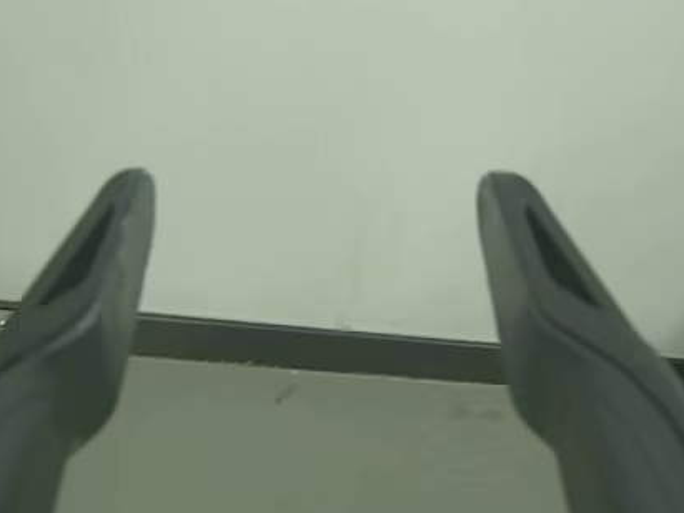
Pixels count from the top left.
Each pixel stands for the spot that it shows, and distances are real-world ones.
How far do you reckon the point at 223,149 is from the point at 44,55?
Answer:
Between the point at 223,149 and the point at 44,55, the distance is 155 mm.
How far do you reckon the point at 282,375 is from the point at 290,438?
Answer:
Between the point at 282,375 and the point at 290,438, the distance is 71 mm.
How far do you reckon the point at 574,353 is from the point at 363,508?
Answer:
Between the point at 574,353 and the point at 363,508, the distance is 625 mm.
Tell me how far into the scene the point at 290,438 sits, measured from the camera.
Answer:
The camera is separated from the point at 290,438 by 729 mm.
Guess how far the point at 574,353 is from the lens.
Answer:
The z-distance from the camera to the point at 574,353 is 92 mm.
